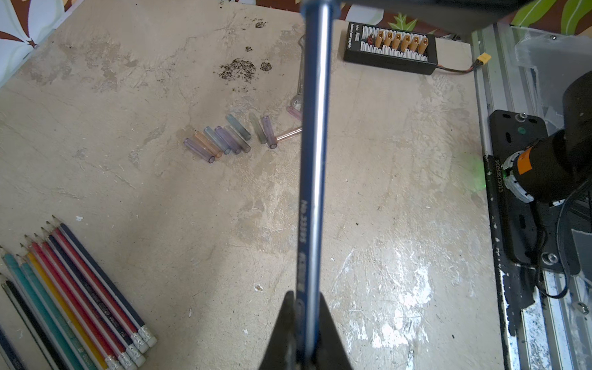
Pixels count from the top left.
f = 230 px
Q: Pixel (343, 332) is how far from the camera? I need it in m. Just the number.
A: 0.228
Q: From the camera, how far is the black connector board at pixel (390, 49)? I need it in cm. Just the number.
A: 34.5
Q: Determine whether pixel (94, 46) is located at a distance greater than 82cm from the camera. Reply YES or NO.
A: NO
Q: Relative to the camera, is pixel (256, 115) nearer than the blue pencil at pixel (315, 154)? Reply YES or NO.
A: NO
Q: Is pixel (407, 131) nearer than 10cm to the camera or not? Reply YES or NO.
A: NO
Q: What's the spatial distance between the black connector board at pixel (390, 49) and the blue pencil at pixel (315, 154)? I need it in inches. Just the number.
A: 14.7
